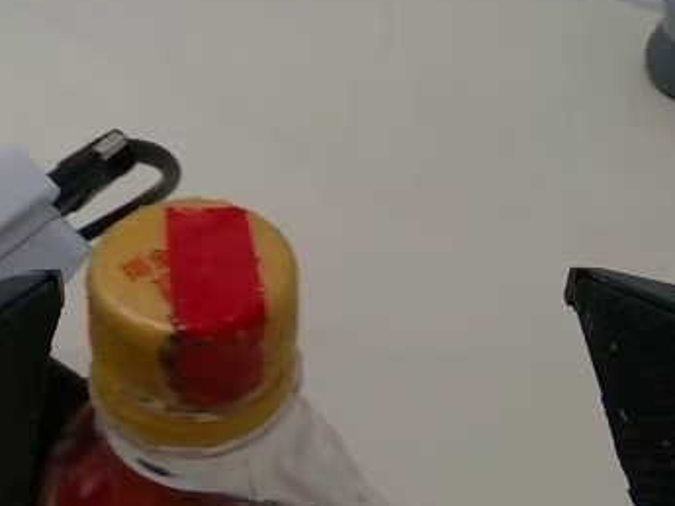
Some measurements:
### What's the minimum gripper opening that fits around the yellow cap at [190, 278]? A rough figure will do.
Roughly 1 in

